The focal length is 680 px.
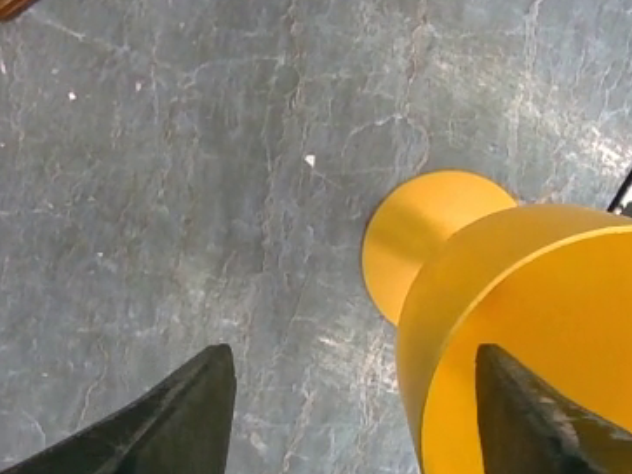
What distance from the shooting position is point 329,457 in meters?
0.307

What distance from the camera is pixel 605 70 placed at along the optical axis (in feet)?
0.925

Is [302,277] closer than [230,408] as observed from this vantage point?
No

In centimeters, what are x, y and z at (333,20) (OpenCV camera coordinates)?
(0.7, -8.6, 27.4)

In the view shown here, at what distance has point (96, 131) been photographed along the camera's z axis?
0.913 ft

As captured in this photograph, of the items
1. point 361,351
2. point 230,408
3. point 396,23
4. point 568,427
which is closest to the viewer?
point 568,427

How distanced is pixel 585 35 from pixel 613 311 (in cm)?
15.0

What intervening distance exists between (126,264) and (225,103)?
78mm

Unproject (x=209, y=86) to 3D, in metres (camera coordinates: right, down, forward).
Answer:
(-0.042, -0.060, 0.277)

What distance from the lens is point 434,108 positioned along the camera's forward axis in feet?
0.925

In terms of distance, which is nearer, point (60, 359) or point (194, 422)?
point (194, 422)

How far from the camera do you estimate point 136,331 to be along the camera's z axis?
293mm

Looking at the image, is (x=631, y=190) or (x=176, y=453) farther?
(x=631, y=190)

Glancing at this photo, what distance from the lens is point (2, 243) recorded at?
11.19 inches

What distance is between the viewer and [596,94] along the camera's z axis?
0.930 feet

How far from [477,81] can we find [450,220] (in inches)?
2.32

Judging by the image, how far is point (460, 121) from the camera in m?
0.283

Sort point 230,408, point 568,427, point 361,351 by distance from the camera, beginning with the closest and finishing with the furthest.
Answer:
1. point 568,427
2. point 230,408
3. point 361,351

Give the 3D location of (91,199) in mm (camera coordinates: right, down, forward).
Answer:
(-91, -15, 283)

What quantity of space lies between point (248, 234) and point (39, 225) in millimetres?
84

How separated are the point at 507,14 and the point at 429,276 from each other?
0.524 feet

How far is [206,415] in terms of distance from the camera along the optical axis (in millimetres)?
117

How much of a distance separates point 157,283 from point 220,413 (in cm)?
16.8
